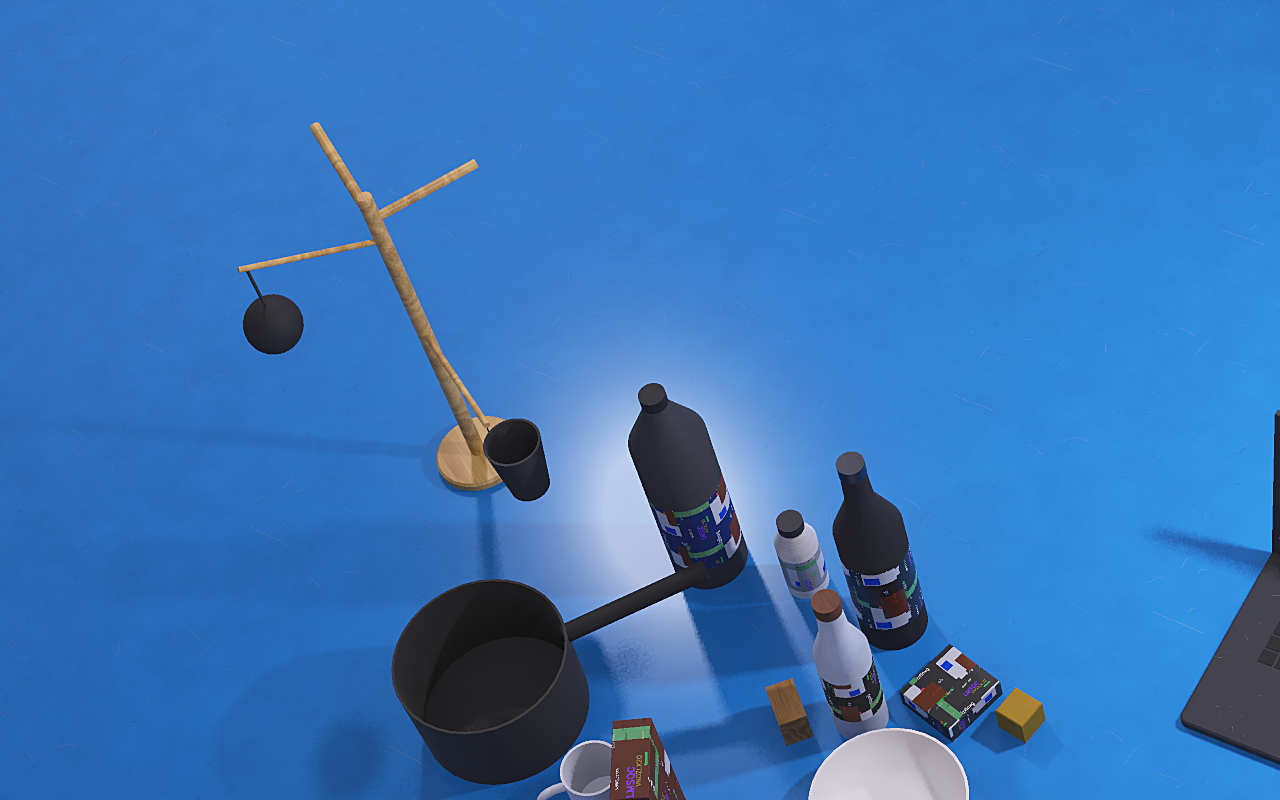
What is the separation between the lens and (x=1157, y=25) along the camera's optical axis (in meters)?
3.500

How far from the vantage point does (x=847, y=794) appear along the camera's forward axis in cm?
290.7

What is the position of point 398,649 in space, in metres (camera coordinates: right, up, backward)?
(-0.268, -0.276, -3.026)

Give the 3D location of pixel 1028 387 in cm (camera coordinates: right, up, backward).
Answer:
(45.4, 1.5, -319.3)

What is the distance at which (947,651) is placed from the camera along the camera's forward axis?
2966 mm

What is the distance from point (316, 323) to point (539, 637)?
0.616 metres

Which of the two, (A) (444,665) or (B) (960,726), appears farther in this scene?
(A) (444,665)

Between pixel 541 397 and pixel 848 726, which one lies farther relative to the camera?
pixel 541 397

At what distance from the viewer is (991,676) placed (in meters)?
2.934

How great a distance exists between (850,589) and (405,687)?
509 millimetres

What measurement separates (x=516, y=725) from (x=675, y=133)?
962 millimetres

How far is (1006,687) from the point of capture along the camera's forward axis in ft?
9.690

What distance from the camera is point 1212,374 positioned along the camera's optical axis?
3.146 m

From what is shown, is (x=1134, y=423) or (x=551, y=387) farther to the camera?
(x=551, y=387)

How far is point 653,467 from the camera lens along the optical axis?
9.660 ft

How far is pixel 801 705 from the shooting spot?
9.663 ft

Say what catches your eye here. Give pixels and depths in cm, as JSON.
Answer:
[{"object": "bottle", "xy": [846, 669], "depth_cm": 284.4}]

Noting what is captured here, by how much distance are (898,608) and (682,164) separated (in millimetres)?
820
